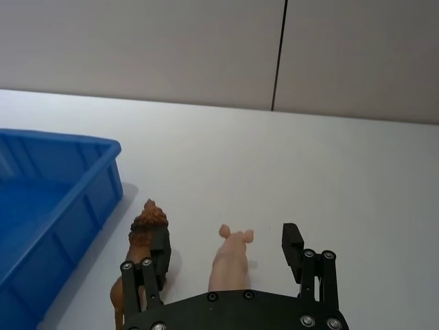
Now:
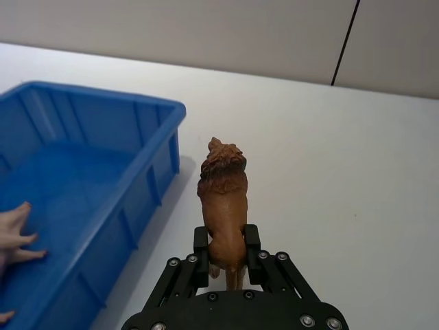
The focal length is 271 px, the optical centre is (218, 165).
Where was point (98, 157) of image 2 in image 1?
[51, 190]
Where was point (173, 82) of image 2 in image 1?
[127, 116]
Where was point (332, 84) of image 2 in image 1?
[271, 108]
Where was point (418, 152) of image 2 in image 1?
[334, 166]
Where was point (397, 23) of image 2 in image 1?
[314, 57]
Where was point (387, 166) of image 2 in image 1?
[306, 180]
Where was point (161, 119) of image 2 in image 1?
[101, 154]
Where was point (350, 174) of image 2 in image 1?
[272, 190]
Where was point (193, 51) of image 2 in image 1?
[147, 87]
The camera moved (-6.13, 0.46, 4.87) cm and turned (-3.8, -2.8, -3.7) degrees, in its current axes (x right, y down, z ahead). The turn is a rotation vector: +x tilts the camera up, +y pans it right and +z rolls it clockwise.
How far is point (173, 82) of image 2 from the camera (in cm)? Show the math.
In image 1: (127, 116)
Lens distortion: small
Without the rotation = (127, 116) rotated by (3.8, 2.8, 3.7) degrees = (144, 93)
Shift in x = 144 - 173 = -29 px
Pixels from centre = 144 - 218 = -74 px
Depth = (focal length · move right - pixels from centre · move ahead) / shift = (271 · (-6.13) - (-74) · 4.87) / (-29) = (-1661.23 - (-360.38)) / (-29) = -1300.85 / (-29) = 44.9 cm
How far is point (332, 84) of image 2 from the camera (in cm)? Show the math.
In image 1: (271, 108)
Lens distortion: small
Without the rotation = (271, 108) rotated by (3.8, 2.8, 3.7) degrees = (290, 92)
Shift in x = 290 - 332 = -42 px
Pixels from centre = 290 - 218 = 72 px
Depth = (focal length · move right - pixels from centre · move ahead) / shift = (271 · (-6.13) - 72 · 4.87) / (-42) = (-1661.23 - 350.64) / (-42) = -2011.87 / (-42) = 47.9 cm
